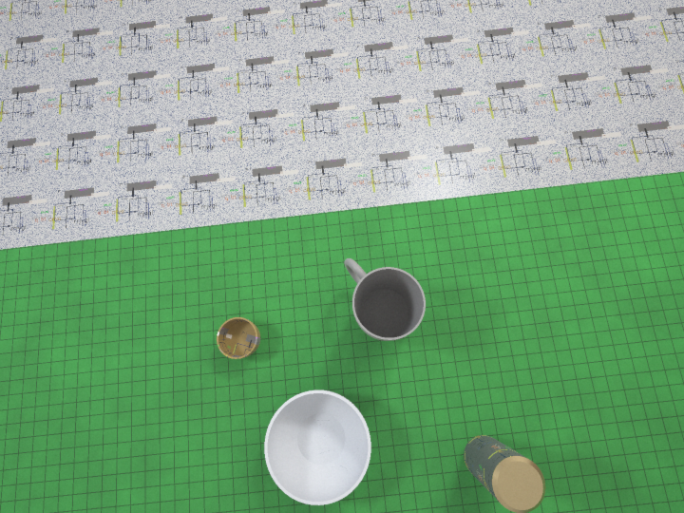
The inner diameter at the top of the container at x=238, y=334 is 5.1 cm.
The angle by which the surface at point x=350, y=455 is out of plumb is 51 deg.
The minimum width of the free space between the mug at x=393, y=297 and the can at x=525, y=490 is 15.6 cm.
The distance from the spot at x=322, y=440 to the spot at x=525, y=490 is 25.4 cm.
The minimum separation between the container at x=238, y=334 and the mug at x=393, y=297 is 13.5 cm.
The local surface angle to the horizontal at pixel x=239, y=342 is 0 deg.
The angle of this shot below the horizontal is 76 deg.
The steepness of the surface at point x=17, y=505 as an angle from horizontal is 0 deg.
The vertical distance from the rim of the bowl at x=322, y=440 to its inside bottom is 5.1 cm.
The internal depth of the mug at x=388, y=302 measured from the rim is 10.8 cm.
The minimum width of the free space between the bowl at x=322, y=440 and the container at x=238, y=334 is 8.1 cm.
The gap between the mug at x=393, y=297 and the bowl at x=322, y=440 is 8.2 cm.
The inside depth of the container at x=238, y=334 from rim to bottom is 2.6 cm.
